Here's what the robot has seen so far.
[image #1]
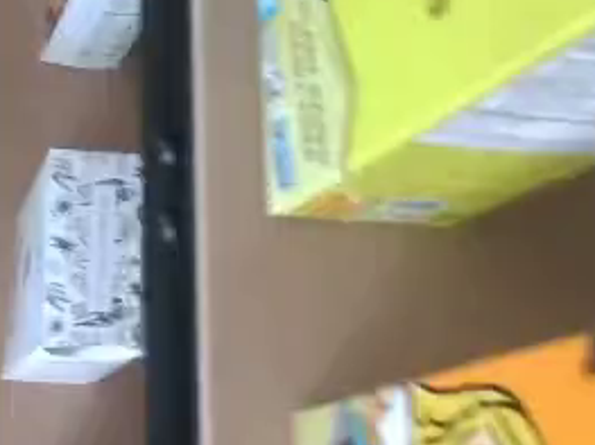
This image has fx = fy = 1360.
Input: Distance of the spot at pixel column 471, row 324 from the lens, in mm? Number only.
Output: 345
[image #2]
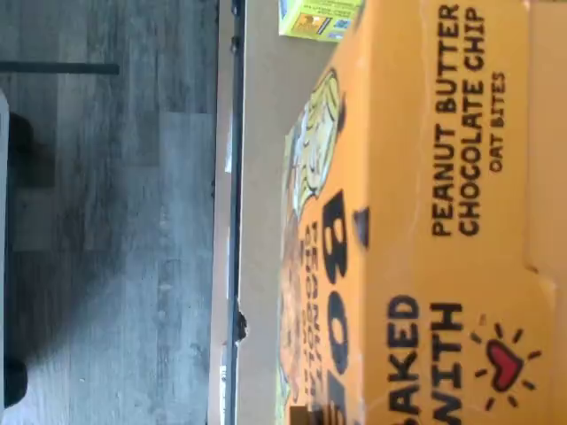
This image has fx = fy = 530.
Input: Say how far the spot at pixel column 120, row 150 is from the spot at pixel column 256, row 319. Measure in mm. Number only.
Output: 778
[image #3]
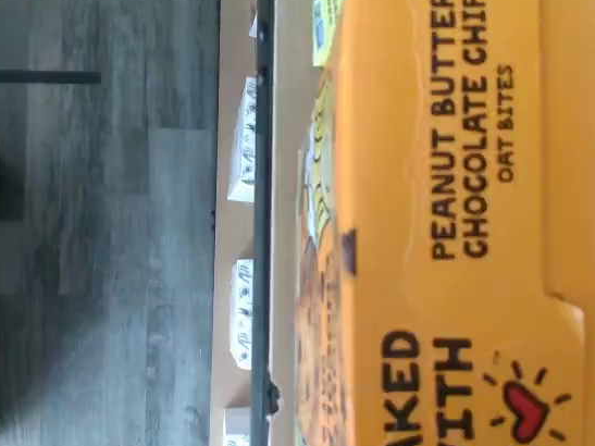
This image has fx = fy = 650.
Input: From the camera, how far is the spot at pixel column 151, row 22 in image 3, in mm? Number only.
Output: 1016
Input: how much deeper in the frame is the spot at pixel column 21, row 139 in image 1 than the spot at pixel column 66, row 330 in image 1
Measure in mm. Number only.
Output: 207
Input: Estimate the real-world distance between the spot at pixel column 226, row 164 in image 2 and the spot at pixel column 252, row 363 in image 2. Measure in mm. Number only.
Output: 660
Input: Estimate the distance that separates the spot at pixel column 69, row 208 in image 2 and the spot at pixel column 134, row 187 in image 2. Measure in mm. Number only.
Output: 114
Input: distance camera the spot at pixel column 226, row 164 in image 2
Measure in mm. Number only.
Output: 884
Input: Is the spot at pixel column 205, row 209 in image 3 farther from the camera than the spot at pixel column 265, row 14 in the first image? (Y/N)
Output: Y
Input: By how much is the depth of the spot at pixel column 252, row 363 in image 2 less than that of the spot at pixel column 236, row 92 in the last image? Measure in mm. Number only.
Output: 691
